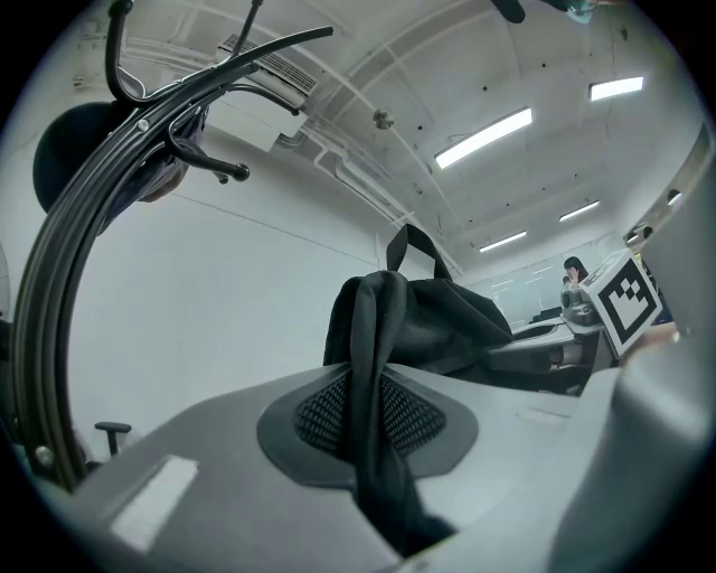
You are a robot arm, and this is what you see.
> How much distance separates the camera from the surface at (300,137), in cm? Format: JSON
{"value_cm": 123.2}
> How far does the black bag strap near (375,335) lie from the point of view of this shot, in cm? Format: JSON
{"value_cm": 10.2}
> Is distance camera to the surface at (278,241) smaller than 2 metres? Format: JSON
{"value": true}
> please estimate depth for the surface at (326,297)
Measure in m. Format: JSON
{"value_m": 1.477}
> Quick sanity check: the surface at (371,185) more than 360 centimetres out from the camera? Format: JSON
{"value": false}
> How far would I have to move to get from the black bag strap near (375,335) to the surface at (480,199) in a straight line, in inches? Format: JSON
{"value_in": 161.6}
